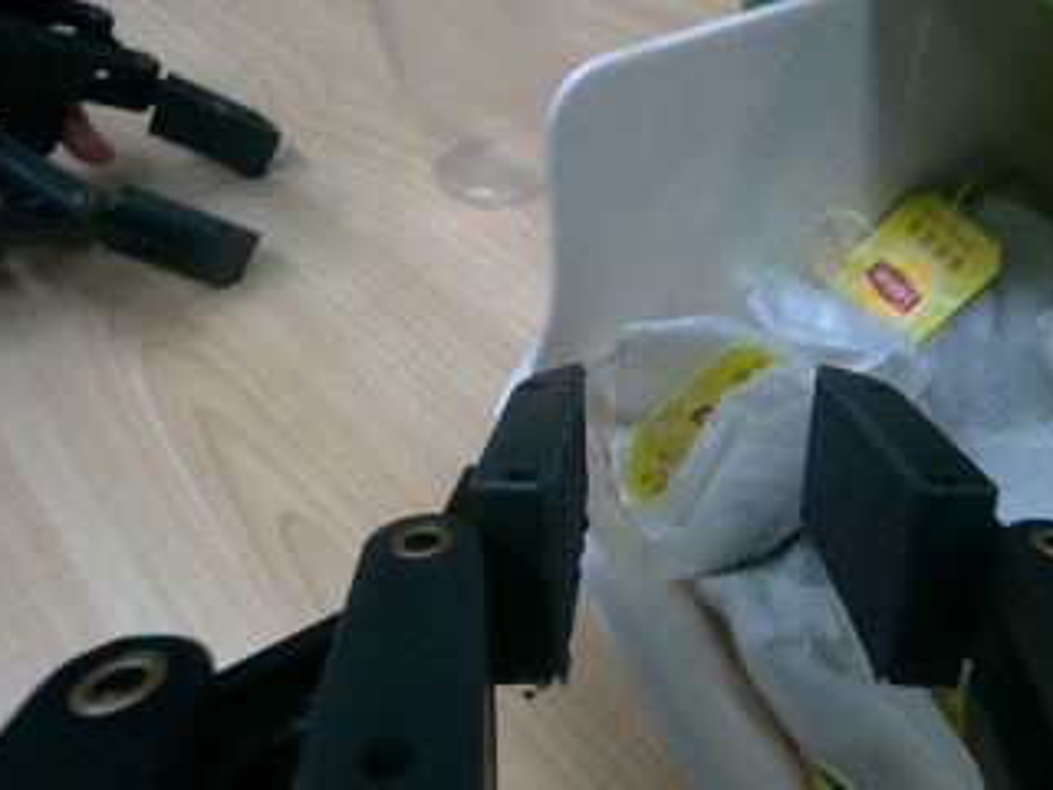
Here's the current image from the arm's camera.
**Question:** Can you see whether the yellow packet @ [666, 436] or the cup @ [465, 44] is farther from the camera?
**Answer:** cup

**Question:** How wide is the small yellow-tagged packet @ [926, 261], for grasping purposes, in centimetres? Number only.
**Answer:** 2.8

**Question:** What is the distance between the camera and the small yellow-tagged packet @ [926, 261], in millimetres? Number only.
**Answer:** 150

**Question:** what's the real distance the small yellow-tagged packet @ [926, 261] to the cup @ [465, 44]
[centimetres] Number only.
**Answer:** 14.8

